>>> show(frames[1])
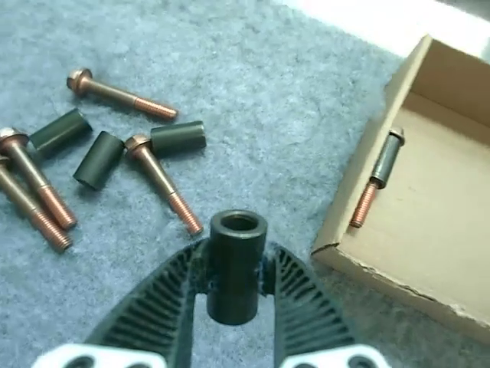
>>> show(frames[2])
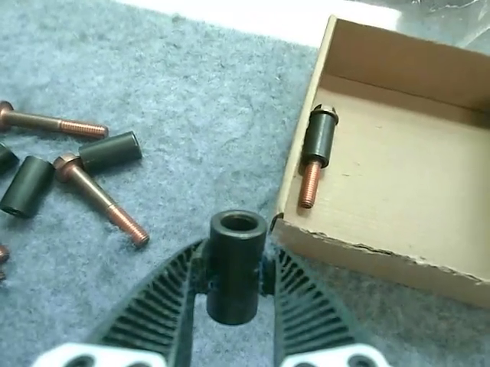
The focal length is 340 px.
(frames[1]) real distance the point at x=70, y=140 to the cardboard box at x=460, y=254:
26.3 cm
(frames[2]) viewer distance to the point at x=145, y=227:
20.9 cm
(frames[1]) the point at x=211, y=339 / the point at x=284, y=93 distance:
17.3 cm
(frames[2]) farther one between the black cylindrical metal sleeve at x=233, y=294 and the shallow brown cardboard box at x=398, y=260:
the shallow brown cardboard box
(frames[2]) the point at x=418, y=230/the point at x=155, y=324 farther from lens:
the point at x=418, y=230
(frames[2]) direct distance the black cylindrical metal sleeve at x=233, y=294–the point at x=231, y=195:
10.9 cm
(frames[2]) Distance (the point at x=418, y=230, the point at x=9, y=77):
30.4 cm
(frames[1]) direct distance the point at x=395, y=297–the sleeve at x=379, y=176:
7.3 cm
